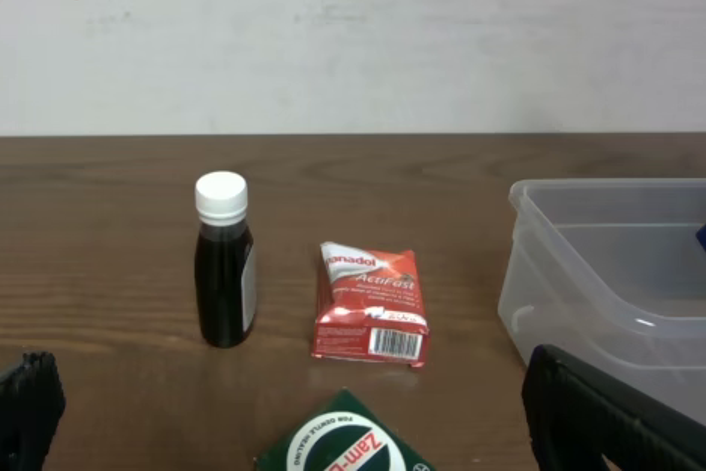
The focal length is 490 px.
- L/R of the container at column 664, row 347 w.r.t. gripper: right
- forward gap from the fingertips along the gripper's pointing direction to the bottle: 0.173 meters
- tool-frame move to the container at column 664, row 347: right 0.168 meters, then down 0.078 meters, then forward 0.091 meters
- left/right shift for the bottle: left 0.031 meters
